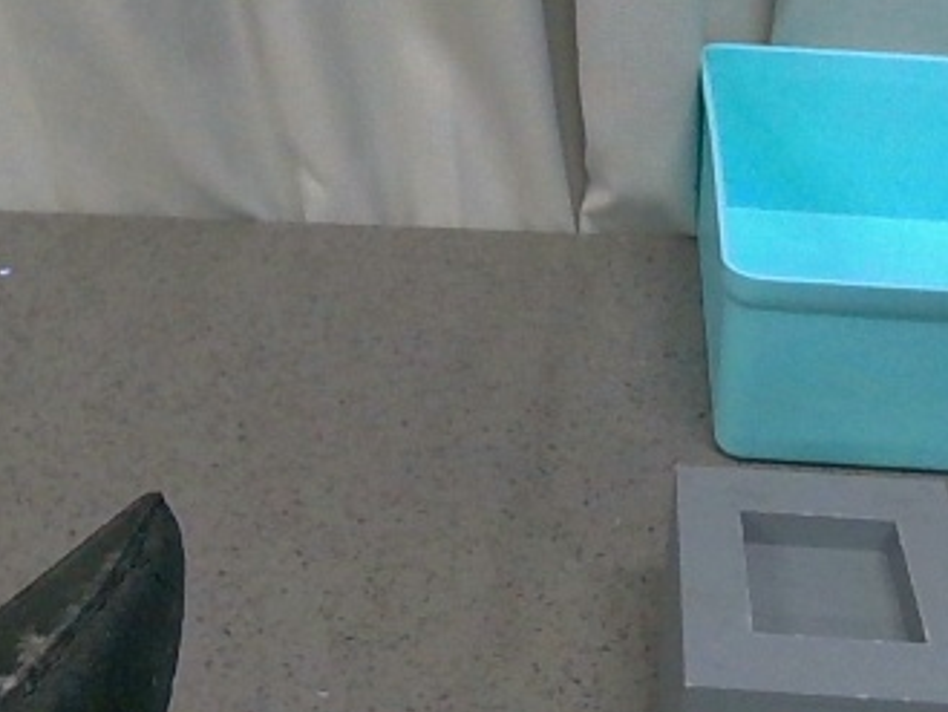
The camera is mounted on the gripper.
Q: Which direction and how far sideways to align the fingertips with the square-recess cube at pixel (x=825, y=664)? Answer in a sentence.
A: For the fingers to line up with the square-recess cube at pixel (x=825, y=664), the hand should shift 0.070 m to the right.
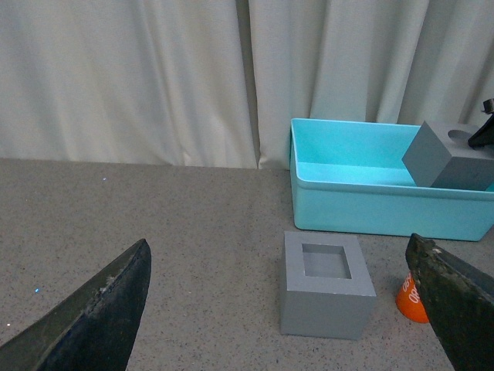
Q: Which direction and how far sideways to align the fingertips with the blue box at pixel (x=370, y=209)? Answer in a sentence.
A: For the fingers to line up with the blue box at pixel (x=370, y=209), the hand should shift 0.179 m to the right.
